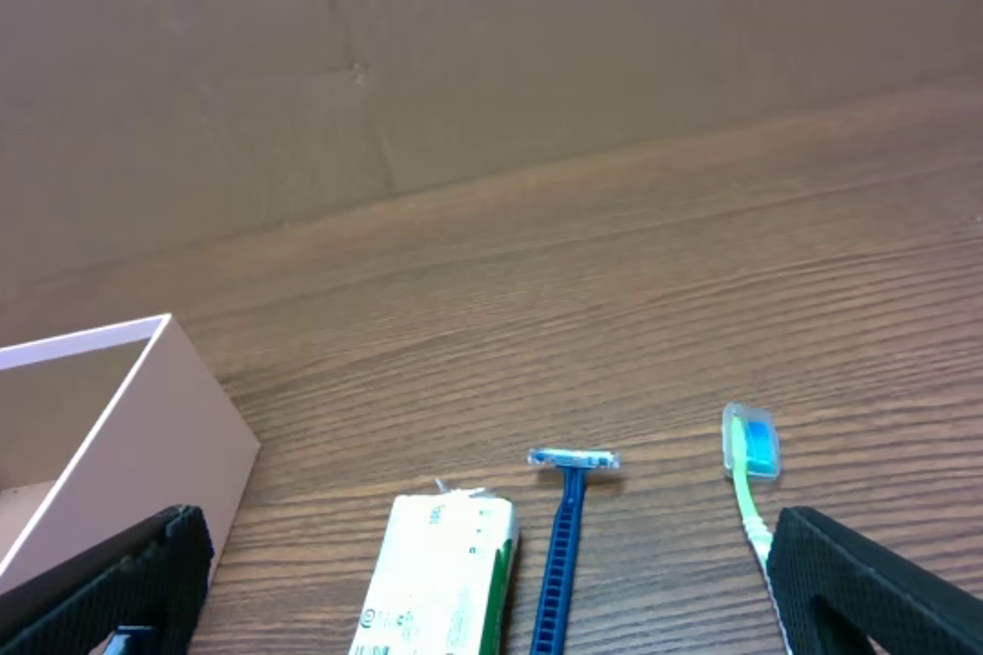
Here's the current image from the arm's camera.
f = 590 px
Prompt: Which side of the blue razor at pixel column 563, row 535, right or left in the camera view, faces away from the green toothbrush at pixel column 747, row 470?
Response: Left.

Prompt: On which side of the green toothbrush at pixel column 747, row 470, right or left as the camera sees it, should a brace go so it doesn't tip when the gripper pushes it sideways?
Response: Right.

